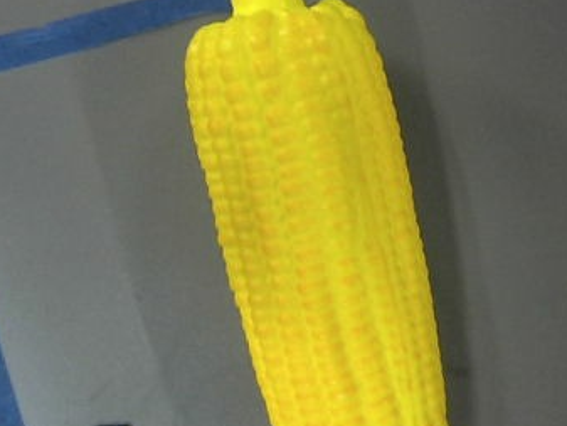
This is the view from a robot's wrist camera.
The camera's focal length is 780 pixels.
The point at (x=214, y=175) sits 191 millimeters from the camera.
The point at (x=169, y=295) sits 226 millimeters from the camera.
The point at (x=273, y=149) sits 179 millimeters from the camera.
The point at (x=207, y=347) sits 229 millimeters from the camera.
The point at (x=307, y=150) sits 178 millimeters from the camera.
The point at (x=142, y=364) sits 228 millimeters from the camera.
